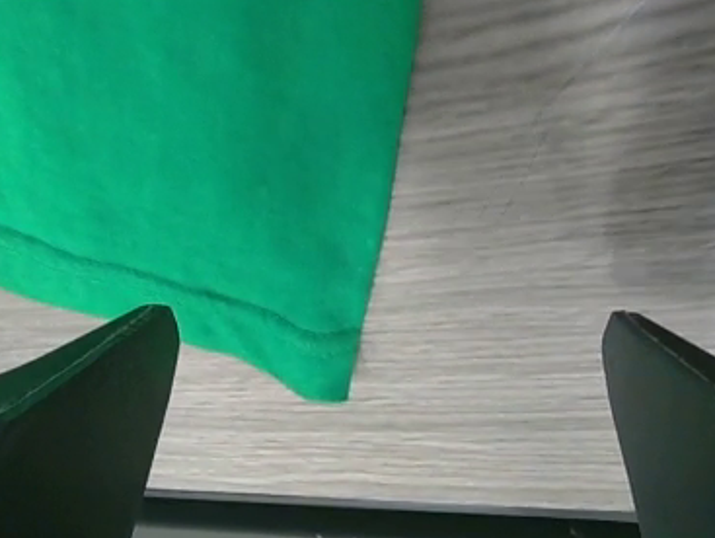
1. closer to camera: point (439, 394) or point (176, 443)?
point (439, 394)
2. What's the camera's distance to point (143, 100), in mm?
169 millimetres
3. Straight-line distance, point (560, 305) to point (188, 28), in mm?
98 millimetres
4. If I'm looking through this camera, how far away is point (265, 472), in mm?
241 millimetres
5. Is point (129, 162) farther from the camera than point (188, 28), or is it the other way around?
point (129, 162)
